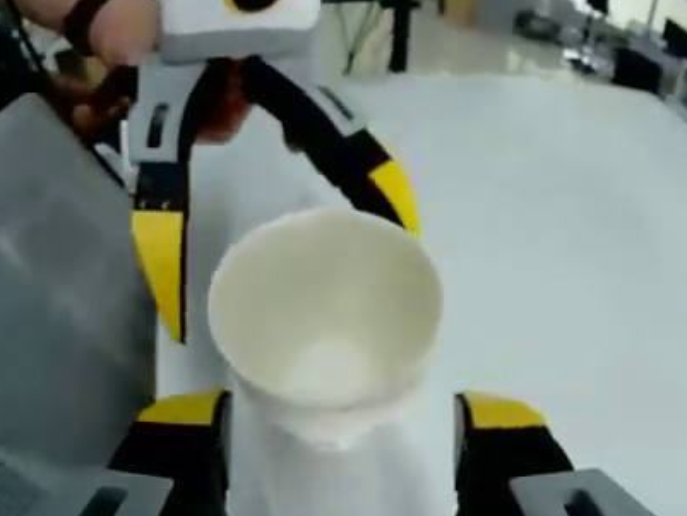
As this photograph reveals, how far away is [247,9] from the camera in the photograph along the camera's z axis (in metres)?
0.123

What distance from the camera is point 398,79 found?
52.0 cm

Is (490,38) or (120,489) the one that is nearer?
(120,489)

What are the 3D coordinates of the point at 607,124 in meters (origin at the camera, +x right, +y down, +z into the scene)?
(0.461, -0.223, 0.479)

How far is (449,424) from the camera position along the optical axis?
0.610ft

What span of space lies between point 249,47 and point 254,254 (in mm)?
98

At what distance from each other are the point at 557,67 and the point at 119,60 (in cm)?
471.0

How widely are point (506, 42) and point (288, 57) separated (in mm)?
5127

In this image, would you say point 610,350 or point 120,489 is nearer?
point 120,489

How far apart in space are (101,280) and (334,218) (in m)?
0.194

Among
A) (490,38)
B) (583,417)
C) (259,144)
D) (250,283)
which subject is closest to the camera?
(250,283)

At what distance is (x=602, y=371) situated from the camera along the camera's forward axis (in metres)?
0.200

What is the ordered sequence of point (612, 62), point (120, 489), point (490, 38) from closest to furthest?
1. point (120, 489)
2. point (612, 62)
3. point (490, 38)

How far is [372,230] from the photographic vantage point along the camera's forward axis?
5.02 inches

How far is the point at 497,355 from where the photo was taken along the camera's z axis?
21.5 cm

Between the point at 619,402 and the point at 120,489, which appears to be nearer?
the point at 120,489

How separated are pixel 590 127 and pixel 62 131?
2.204 ft

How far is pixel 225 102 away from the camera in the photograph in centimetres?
18.4

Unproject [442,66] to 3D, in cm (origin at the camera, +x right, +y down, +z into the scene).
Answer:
(93.8, -177.5, 296.8)

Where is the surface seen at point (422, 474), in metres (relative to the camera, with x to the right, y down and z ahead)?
(0.042, 0.116, 0.167)

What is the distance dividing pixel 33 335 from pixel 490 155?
443 mm

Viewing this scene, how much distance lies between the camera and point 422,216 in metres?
0.302

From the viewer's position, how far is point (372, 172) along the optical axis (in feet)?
0.530
